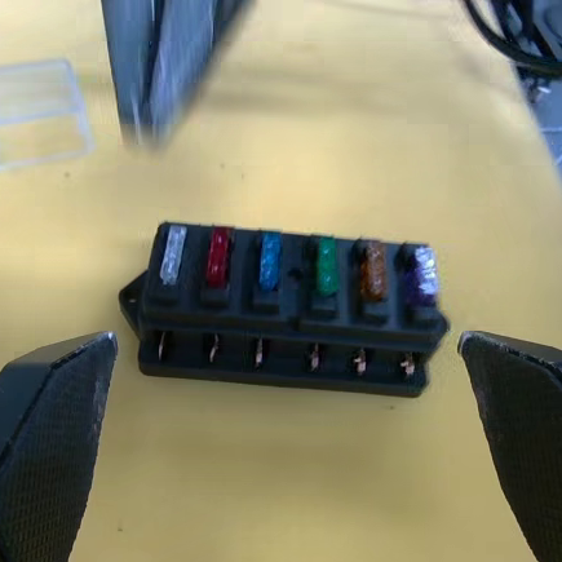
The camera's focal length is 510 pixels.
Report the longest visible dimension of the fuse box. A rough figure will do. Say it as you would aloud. one hundred five millimetres
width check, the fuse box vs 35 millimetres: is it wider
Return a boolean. true
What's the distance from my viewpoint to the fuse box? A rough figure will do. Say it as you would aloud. one hundred fifty millimetres
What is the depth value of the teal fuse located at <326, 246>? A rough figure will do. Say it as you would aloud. one hundred fifty-six millimetres
